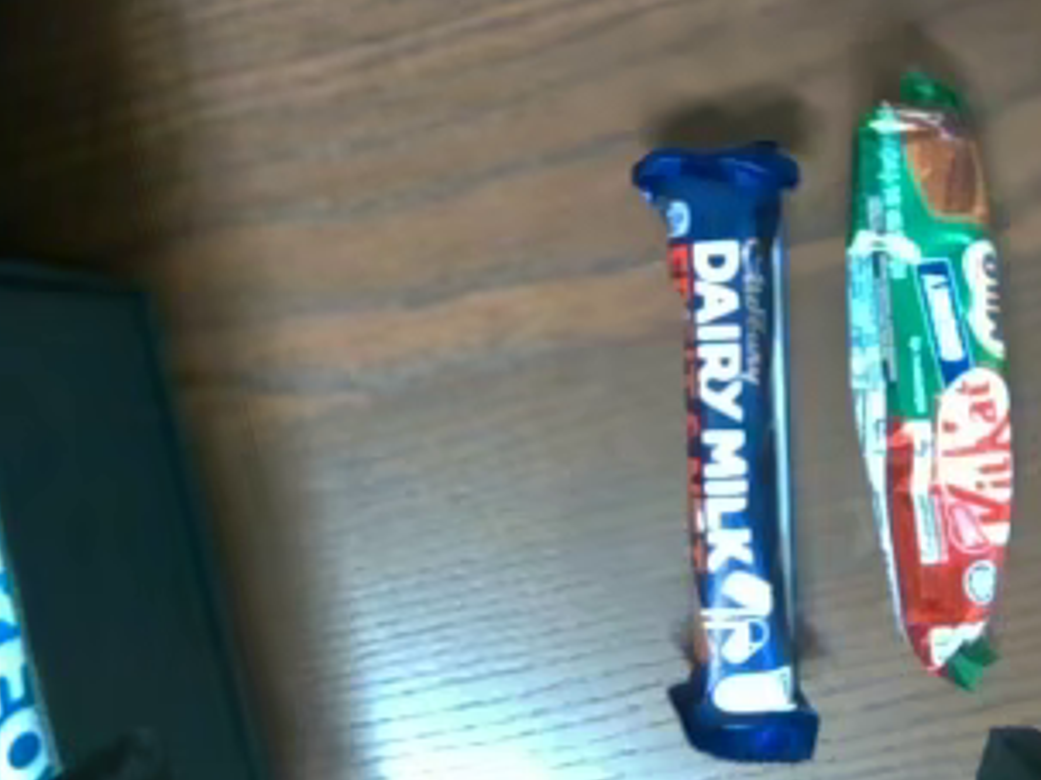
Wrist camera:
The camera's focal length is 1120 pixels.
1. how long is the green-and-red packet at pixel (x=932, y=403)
5.3 inches.
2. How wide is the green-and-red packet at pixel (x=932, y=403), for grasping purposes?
1.3 inches.
